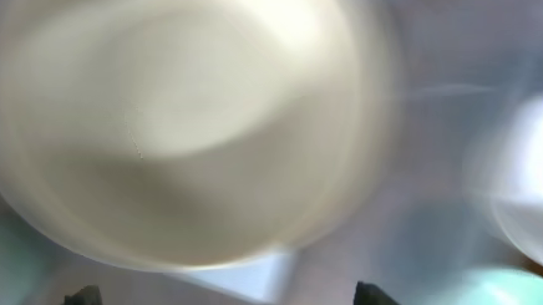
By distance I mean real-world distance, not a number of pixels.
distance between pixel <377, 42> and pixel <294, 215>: 0.163 m.
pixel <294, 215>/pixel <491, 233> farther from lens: Pixel <491, 233>.
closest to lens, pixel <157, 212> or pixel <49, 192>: Pixel <49, 192>.
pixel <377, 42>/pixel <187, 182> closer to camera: Pixel <187, 182>.
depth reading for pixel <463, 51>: 0.336 m.
